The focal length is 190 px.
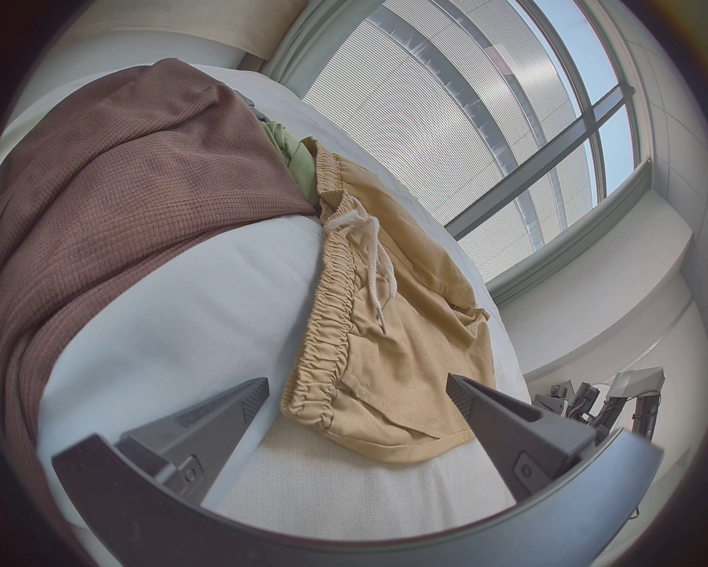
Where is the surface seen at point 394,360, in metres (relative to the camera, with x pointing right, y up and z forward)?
(0.035, -0.065, 0.155)

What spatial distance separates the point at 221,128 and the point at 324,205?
118mm

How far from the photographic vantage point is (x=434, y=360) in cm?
21.2

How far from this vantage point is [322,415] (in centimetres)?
8.3

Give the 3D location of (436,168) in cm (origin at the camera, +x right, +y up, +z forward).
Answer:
(53.5, 74.5, 105.3)

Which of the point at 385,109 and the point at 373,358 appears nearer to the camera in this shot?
the point at 373,358

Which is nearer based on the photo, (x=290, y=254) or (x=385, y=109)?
(x=290, y=254)

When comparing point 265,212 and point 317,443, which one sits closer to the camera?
point 317,443

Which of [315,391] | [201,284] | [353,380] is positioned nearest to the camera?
[201,284]

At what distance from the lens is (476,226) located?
1230mm

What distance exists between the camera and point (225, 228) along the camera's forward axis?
0.09 metres

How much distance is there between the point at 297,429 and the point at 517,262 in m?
2.15

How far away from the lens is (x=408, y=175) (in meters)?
1.10

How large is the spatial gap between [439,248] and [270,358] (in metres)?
0.24

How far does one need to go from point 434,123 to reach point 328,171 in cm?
115.2

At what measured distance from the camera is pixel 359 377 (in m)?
0.11

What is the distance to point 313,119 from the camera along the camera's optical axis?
56.0cm

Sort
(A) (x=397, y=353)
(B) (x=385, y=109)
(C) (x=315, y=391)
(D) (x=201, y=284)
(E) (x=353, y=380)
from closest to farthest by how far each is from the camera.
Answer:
(D) (x=201, y=284) → (C) (x=315, y=391) → (E) (x=353, y=380) → (A) (x=397, y=353) → (B) (x=385, y=109)

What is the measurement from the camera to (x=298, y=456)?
83 millimetres

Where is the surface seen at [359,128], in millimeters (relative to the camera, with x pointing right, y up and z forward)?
(35, 874, 884)

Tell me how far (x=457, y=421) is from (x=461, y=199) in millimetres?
1457

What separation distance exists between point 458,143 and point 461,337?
123.8cm

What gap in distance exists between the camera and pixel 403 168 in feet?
3.47
